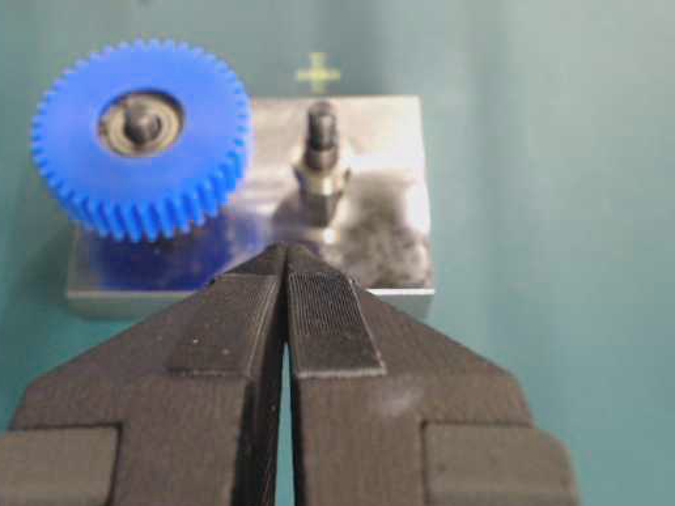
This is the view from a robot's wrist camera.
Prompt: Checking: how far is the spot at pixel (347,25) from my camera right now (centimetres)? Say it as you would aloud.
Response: Forty-four centimetres

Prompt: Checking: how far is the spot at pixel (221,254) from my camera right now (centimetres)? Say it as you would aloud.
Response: Thirty-four centimetres

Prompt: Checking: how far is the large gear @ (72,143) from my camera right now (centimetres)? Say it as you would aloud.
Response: Thirty-one centimetres

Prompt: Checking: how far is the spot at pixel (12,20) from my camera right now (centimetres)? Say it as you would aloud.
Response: Forty-four centimetres

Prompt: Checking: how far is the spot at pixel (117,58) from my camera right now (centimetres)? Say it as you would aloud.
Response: Thirty-three centimetres

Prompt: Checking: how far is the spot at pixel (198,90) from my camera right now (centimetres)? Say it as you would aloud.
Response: Thirty-two centimetres

